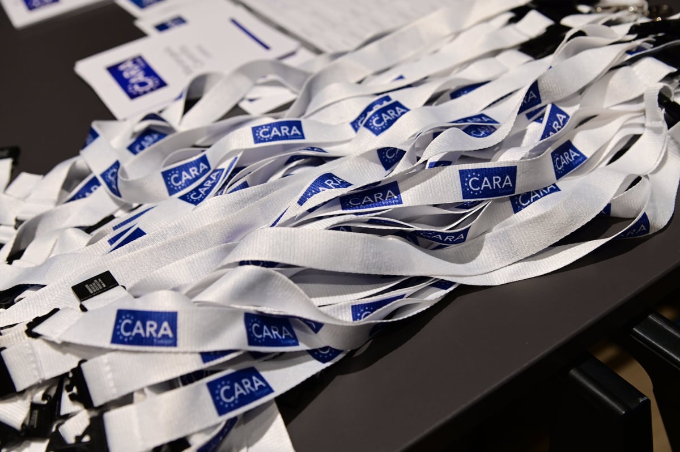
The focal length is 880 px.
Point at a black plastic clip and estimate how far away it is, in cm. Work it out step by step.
Location: (44, 413)
Opposite edges: (30, 437), (63, 377)
Size in pixels = √((63 - 30)² + (437 - 377)²) = 68 px
Physical size ≈ 2.2 cm
Distance = focal length · physical size / size in pixels = 880 · 2.2 / 68 = 28.5 cm
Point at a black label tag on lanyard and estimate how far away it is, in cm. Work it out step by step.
Location: (94, 285)
Opposite edges: (74, 293), (115, 278)
Size in pixels = √((115 - 74)² + (293 - 278)²) = 44 px
Physical size ≈ 1.5 cm
Distance = focal length · physical size / size in pixels = 880 · 1.5 / 44 = 30.0 cm
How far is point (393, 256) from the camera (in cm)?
30.3
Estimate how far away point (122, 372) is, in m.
0.275
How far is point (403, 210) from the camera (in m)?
0.319
